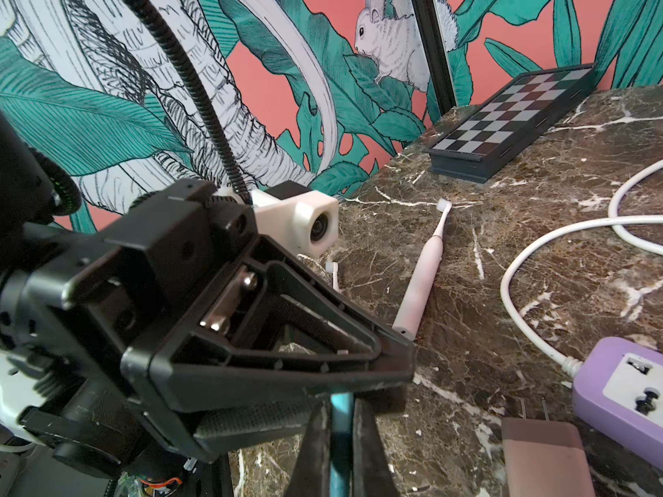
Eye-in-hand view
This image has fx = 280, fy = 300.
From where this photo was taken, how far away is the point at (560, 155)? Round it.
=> 37 cm
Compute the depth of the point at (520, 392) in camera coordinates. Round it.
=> 21 cm
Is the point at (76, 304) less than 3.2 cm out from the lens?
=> no
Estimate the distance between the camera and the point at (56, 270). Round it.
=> 7 cm
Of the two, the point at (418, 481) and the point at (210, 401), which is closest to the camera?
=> the point at (210, 401)
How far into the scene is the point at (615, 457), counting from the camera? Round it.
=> 16 cm
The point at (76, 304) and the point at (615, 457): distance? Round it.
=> 28 cm
